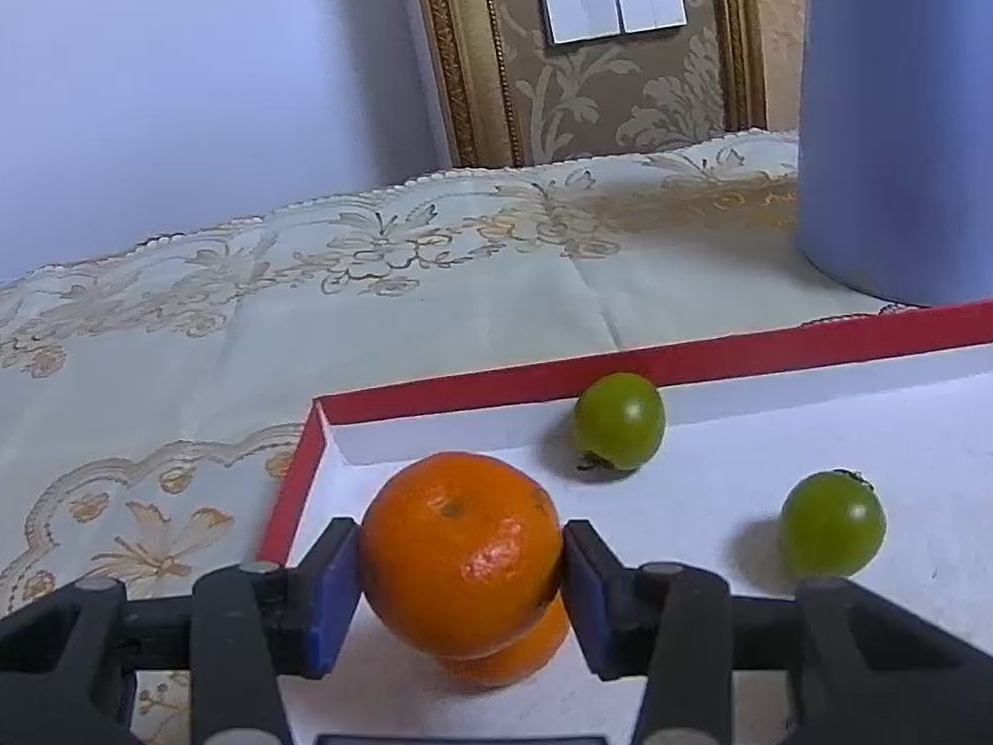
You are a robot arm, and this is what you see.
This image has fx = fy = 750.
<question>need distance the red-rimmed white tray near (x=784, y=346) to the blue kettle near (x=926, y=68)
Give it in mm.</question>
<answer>154 millimetres</answer>
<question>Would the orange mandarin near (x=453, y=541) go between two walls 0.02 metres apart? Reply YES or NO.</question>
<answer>NO</answer>
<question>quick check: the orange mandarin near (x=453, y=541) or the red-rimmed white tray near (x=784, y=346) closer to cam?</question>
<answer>the orange mandarin</answer>
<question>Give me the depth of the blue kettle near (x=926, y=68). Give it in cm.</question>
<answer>27.7 centimetres</answer>
